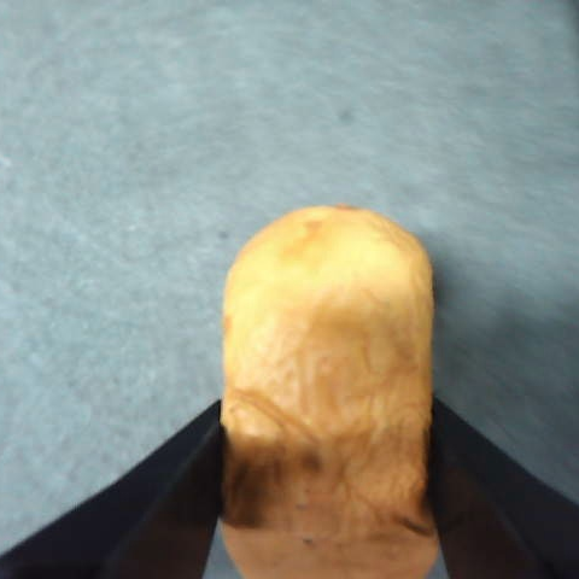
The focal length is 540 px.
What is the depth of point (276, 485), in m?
0.101
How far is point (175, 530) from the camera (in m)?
0.088
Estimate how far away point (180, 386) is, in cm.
15.6
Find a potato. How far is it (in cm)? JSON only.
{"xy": [329, 290], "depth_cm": 10.3}
